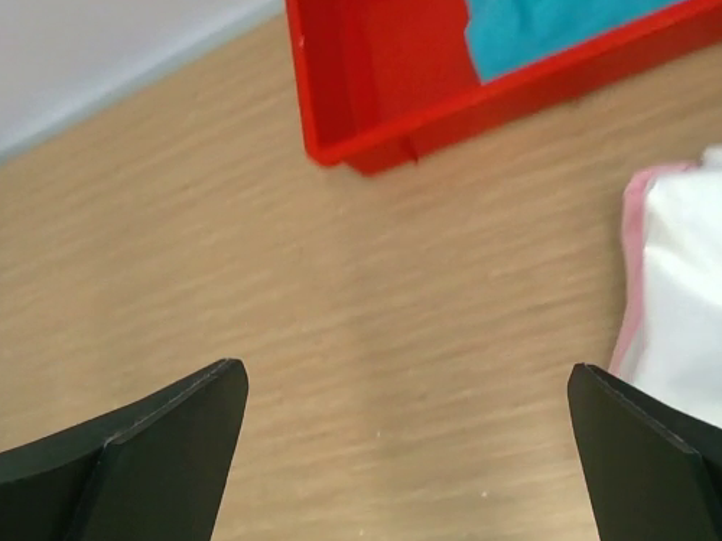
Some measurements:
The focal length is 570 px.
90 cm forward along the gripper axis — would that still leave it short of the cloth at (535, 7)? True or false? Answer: false
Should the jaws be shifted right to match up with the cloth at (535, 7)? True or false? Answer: true
